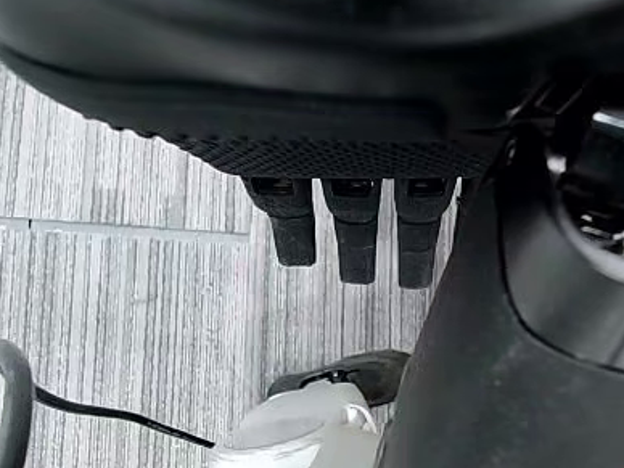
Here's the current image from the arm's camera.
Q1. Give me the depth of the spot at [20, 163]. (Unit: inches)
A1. 24.4 in

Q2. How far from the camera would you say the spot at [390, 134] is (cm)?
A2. 6.5 cm

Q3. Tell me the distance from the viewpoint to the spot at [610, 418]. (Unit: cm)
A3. 5.6 cm

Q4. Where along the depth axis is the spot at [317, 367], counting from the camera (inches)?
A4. 24.0 in

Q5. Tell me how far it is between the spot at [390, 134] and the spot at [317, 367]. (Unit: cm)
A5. 57.4 cm

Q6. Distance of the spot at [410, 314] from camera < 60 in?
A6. yes

